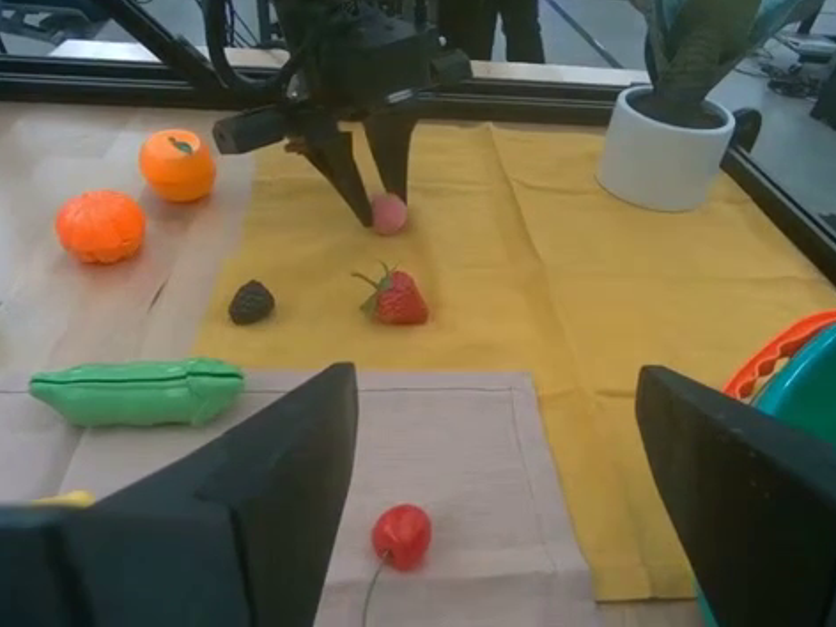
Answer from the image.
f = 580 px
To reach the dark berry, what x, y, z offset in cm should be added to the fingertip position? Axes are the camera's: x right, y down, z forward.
[-11.8, -2.2, 23.4]
